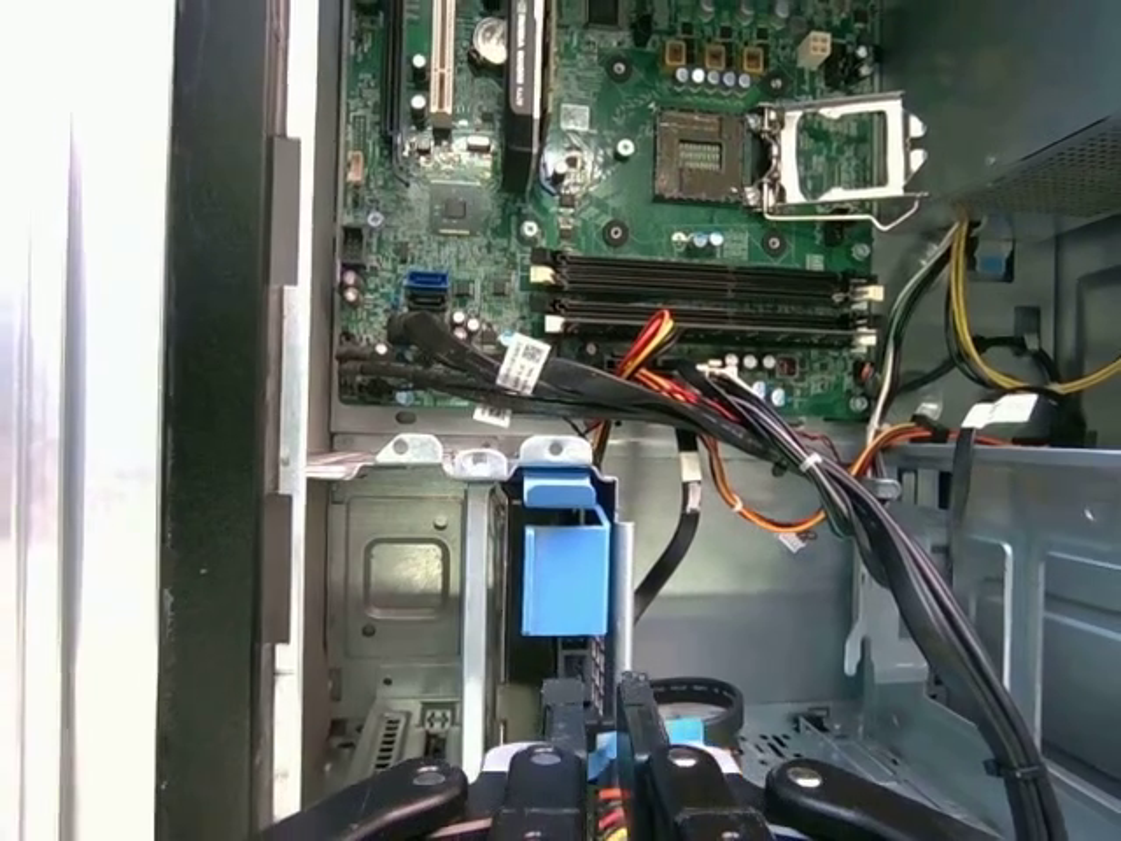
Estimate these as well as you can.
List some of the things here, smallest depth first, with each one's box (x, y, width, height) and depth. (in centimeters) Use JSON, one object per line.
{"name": "blue plastic drive caddy", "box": [522, 468, 89, 168], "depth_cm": 16.6}
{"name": "black cable bundle", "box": [394, 314, 673, 527], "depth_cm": 22.2}
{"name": "black RAM module", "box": [546, 298, 319, 49], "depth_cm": 29.1}
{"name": "silver coin cell battery", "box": [471, 18, 37, 49], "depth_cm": 29.5}
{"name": "green computer motherboard", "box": [336, 0, 542, 419], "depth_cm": 30.4}

